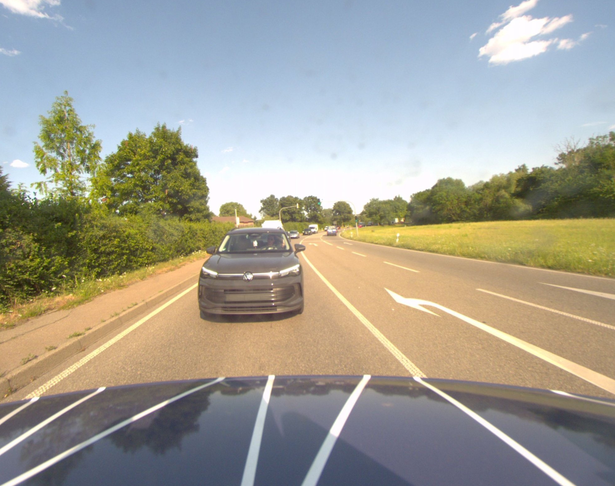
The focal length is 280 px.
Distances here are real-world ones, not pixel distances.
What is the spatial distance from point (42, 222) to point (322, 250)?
17763mm

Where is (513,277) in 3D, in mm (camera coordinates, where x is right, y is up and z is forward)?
(6022, -1003, 9393)

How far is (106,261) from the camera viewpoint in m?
7.78

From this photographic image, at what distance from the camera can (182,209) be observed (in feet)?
74.1

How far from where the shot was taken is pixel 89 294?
20.2ft

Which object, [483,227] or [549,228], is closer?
[549,228]

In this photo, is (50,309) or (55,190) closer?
(50,309)

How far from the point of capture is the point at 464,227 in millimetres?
34096

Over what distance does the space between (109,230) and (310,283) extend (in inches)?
249

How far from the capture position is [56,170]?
470 inches

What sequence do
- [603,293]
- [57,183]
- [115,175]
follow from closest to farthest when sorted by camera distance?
[603,293] < [57,183] < [115,175]

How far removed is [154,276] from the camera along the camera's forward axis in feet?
30.6

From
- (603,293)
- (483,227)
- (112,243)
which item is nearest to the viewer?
(603,293)

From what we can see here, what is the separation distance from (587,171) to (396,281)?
66.9 metres

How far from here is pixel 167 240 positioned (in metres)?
13.5

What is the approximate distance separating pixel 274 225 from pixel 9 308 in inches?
655

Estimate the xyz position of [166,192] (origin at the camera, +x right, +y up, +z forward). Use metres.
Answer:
(-12.04, 4.23, 22.34)

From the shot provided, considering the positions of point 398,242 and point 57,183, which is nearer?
point 57,183

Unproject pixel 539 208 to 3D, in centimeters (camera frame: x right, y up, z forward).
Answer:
(5284, 817, 7338)

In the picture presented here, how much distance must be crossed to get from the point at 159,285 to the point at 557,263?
12.5 meters

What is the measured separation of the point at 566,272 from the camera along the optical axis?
9715 millimetres

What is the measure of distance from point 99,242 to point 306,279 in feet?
21.4

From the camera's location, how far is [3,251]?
15.7 ft
